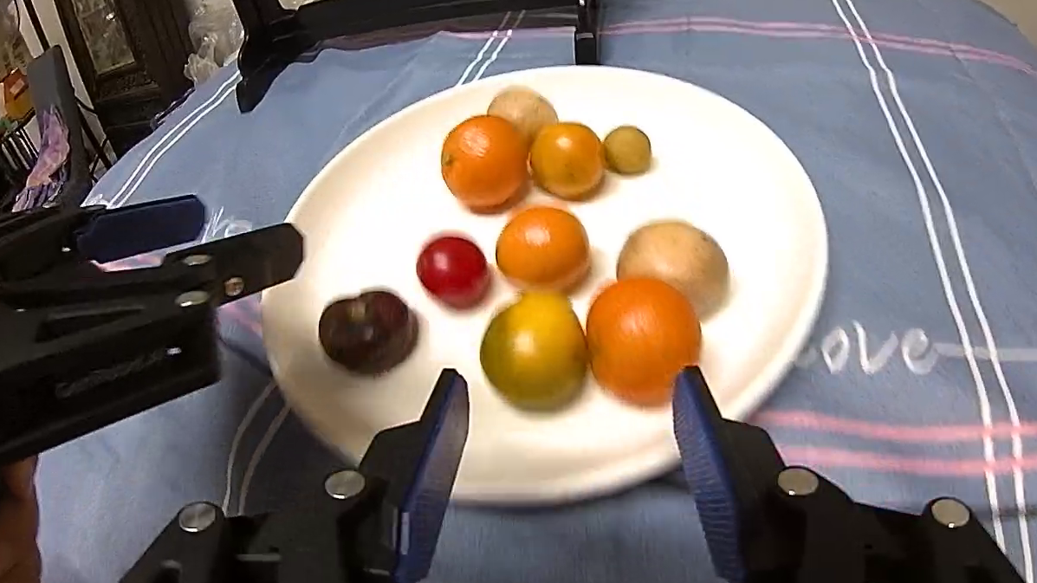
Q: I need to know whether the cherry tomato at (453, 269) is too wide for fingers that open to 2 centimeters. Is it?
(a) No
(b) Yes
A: (b) Yes
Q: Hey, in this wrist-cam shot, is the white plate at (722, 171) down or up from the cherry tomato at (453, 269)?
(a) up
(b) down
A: (a) up
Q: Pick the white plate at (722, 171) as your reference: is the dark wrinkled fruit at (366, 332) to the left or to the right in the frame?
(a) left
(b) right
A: (a) left
